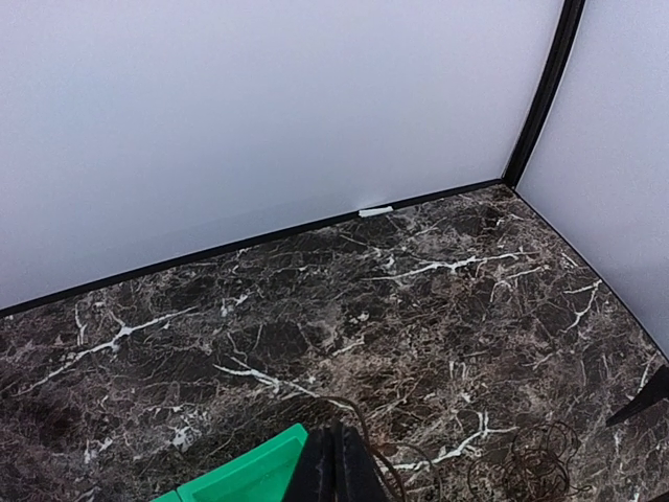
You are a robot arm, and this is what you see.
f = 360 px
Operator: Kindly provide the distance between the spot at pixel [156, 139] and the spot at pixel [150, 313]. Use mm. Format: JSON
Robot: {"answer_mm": 221}
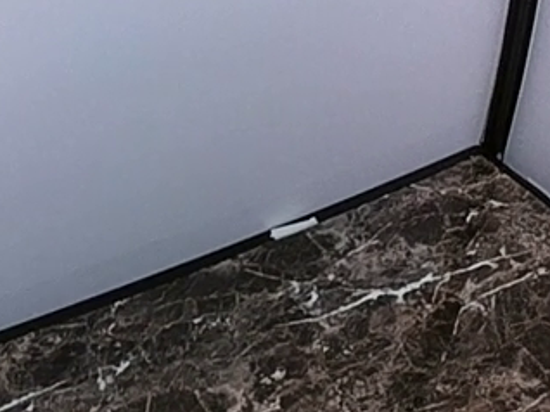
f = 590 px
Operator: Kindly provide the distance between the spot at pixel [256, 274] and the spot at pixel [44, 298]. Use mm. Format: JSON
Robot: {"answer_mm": 247}
